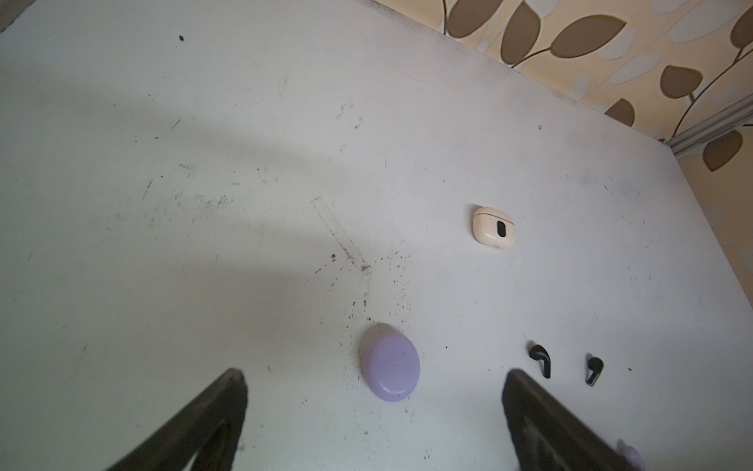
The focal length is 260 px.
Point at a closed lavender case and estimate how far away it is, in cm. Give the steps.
Location: (391, 363)
Endpoints: (368, 385), (416, 349)
Span in the image = sqrt((416 - 368)**2 + (385 - 349)**2) = 60 px
Real span ~ 4.8 cm
Distance = focal length * real span / span in the image = 260 * 4.8 / 60 = 20.8 cm
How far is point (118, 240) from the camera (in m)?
0.199
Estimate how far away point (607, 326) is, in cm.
34.4
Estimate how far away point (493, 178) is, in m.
0.377
